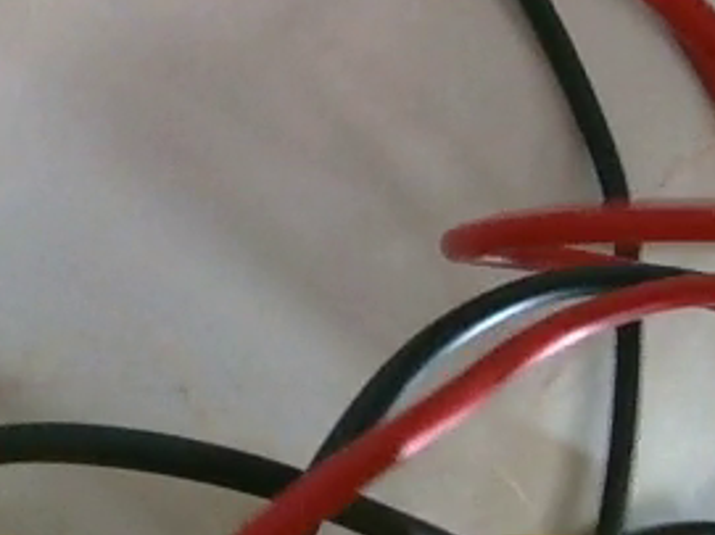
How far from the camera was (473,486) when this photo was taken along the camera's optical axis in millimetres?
120

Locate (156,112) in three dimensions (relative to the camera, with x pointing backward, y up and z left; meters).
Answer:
(-0.104, 0.016, 0.021)

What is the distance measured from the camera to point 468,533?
12.0 centimetres

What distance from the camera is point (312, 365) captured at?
0.367 ft

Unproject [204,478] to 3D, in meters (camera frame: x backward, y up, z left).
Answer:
(-0.100, -0.020, 0.015)

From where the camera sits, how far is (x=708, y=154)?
13.9 cm

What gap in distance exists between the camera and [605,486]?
12.8 cm

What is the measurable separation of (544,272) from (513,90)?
25 mm

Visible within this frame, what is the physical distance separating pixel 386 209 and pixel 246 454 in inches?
1.26

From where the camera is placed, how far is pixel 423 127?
0.119 meters

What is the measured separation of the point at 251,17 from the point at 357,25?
0.50 inches

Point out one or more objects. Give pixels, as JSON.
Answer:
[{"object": "cables", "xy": [449, 394]}]

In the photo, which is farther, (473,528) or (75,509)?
(473,528)

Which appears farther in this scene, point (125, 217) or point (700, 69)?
point (700, 69)

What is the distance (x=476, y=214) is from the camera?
0.122m

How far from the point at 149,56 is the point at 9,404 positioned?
1.48 inches

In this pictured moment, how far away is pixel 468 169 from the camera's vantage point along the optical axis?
12.2 centimetres
